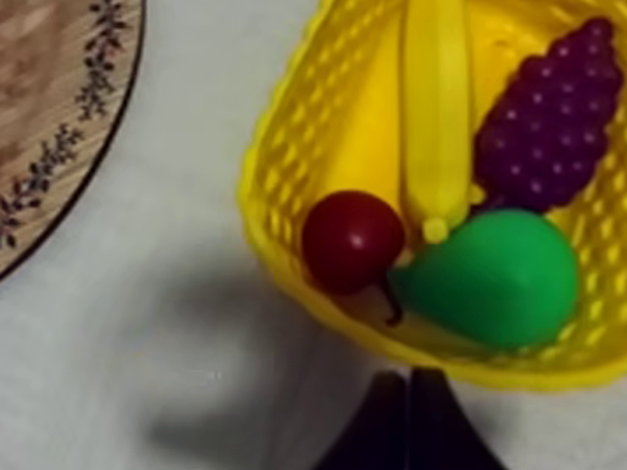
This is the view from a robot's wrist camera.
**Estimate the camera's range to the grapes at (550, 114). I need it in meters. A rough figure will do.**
About 0.31 m from the camera.

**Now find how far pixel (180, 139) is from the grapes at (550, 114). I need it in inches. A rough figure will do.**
Looks like 7 in.

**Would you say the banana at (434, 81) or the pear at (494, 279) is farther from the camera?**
The banana.

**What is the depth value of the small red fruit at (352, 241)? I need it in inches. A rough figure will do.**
About 11 in from the camera.

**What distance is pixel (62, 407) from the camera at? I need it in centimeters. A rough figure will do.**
32 cm, roughly.

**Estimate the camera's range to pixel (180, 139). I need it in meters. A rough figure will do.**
Approximately 0.34 m.

